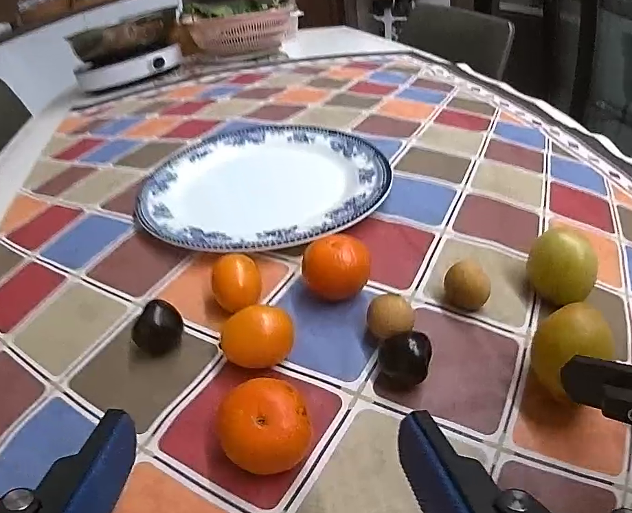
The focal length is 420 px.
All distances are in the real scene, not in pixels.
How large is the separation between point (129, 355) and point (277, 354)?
0.090 m

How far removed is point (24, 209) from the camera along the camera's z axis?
38.0 centimetres

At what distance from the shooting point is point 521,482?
15.3 cm

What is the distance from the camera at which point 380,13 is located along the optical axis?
2.000 metres

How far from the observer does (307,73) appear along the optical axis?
69.3cm

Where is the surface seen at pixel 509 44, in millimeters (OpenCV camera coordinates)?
(393, -428, 708)

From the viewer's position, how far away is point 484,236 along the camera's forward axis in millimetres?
295

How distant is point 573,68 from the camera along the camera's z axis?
1313mm

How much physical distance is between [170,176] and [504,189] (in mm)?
304

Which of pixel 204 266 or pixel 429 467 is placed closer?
pixel 429 467

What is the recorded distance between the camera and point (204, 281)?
0.268 metres

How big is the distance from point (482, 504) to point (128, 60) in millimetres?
890

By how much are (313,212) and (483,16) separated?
2.491 ft

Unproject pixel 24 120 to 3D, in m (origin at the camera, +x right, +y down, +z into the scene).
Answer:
(-0.718, -0.372, 0.846)

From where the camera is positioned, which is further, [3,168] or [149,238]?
[3,168]

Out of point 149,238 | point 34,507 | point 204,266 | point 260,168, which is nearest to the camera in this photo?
point 34,507

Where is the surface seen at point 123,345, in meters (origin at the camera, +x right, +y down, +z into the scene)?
(-0.112, 0.051, 0.225)

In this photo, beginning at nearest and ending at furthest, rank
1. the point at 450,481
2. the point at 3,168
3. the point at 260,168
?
the point at 450,481, the point at 260,168, the point at 3,168

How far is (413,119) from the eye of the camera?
0.488 m

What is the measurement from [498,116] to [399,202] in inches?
11.60

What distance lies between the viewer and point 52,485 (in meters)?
0.066

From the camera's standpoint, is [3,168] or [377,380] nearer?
[377,380]

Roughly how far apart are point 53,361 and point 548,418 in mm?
281
